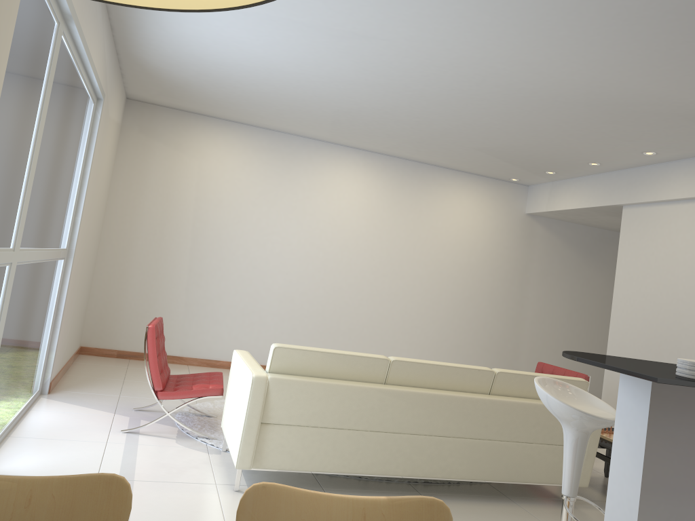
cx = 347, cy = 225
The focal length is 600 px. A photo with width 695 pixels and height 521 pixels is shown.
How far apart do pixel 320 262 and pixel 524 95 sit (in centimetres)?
384

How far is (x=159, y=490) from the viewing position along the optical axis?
138 inches

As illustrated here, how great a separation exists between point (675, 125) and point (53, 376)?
238 inches

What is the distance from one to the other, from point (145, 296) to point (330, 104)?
3.37m

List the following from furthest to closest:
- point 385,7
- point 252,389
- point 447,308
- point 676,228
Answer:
point 447,308
point 676,228
point 385,7
point 252,389

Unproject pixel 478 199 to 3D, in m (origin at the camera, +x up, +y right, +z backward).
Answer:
(0.39, 1.94, -8.92)

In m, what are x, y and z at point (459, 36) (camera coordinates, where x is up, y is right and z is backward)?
(1.34, 0.79, -4.25)

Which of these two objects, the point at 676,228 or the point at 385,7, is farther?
the point at 676,228

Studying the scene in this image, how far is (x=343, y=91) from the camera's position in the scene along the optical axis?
5910 mm

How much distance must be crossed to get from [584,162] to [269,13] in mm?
4562

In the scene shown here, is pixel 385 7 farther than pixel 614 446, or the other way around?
pixel 385 7

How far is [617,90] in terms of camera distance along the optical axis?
481 cm

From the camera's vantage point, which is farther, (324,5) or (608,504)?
(324,5)

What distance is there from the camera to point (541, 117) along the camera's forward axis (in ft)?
19.0

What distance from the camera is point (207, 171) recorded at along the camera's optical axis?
25.5 feet

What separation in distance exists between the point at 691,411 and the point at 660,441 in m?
0.21

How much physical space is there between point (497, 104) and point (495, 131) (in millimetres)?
916

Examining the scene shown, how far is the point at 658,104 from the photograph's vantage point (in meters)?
4.97

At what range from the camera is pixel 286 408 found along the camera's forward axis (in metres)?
3.67

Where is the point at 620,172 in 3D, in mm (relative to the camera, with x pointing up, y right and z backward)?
(642, 3346, -7359)

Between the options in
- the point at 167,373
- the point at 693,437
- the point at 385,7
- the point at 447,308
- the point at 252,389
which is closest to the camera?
the point at 693,437

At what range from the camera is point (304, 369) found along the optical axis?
376 cm

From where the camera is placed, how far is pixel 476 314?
348 inches
